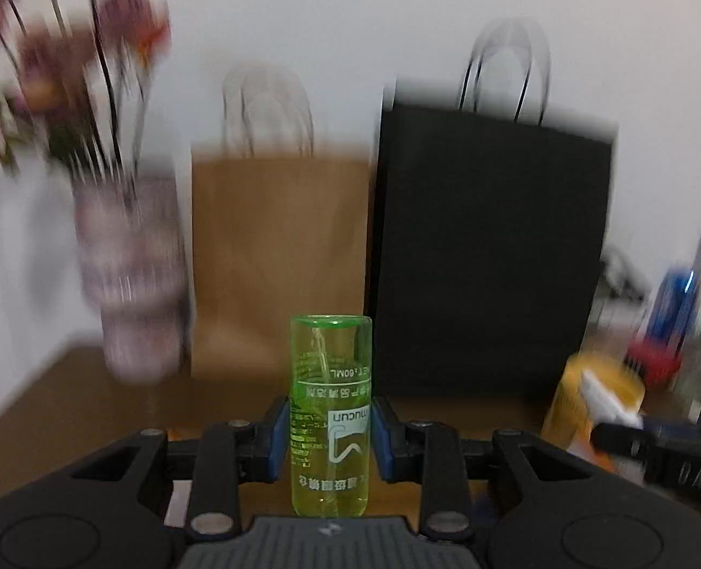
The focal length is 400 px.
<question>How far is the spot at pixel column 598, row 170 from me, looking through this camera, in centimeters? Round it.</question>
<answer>About 36 cm.</answer>
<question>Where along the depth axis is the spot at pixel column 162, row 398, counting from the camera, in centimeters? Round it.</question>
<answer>About 40 cm.</answer>
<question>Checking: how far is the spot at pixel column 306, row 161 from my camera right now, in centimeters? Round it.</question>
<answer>About 41 cm.</answer>
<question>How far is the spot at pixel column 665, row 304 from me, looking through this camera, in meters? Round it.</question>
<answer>About 0.52 m.</answer>
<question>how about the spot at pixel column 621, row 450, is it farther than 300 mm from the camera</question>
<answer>No.</answer>
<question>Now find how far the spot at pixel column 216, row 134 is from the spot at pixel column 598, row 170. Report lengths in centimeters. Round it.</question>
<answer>About 44 cm.</answer>
